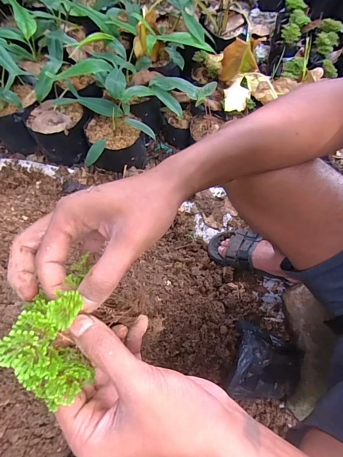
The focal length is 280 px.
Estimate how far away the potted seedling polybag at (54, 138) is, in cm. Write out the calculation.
Opposite edges: (51, 100), (51, 162)
True size ≈ 18.2 cm
Size in pixels = 162 - 100 = 62 px
Distance = focal length × true size / size in pixels = 280 × 18.2 / 62 = 82.2 cm
